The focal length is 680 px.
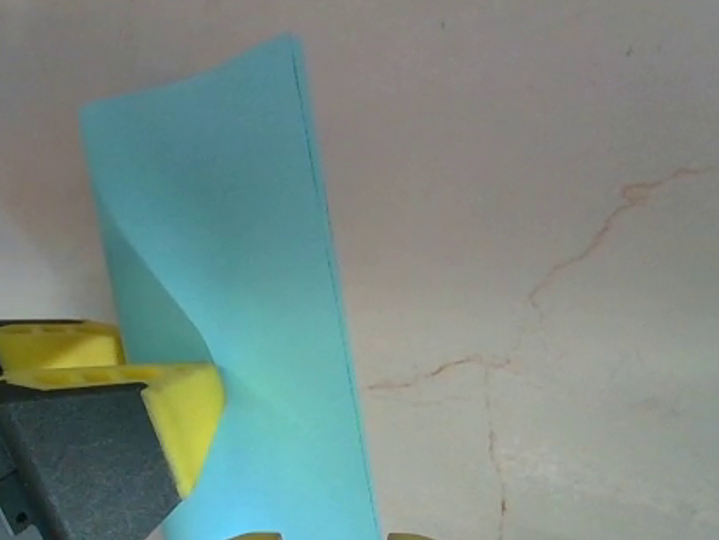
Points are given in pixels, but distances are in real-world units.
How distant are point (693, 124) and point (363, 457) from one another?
114mm

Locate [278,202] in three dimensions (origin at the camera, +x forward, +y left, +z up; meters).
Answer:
(0.188, 0.022, 0.018)

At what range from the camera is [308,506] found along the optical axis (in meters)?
0.205

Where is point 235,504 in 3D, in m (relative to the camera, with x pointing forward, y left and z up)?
(0.232, 0.044, -0.082)

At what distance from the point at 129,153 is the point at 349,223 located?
10.4 cm

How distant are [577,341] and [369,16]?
0.276 feet

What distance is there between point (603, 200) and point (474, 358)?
45 millimetres

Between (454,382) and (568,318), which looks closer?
(568,318)

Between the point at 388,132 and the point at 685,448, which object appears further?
the point at 388,132

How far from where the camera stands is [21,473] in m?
0.161

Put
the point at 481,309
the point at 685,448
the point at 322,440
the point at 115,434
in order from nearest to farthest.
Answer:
1. the point at 685,448
2. the point at 481,309
3. the point at 115,434
4. the point at 322,440

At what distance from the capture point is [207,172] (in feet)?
0.681

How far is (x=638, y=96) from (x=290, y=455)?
5.46 inches

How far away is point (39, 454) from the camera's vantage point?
0.530 ft

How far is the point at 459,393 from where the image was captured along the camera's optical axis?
15.9 cm

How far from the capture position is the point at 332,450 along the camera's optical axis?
192 mm

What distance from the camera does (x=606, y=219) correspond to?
129 millimetres

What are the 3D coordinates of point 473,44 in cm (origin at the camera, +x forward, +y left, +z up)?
(14.1, -2.3, 4.5)

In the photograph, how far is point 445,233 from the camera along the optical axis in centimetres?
15.4

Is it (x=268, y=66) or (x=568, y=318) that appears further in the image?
(x=268, y=66)

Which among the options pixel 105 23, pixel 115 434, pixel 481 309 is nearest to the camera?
pixel 481 309

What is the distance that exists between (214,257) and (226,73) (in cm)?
5.5

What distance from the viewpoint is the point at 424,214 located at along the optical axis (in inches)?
6.16
